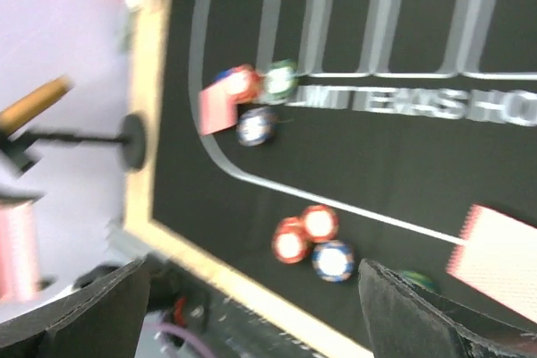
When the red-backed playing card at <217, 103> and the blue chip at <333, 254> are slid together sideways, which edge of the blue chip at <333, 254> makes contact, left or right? left
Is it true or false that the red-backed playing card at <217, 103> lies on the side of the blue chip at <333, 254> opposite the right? true
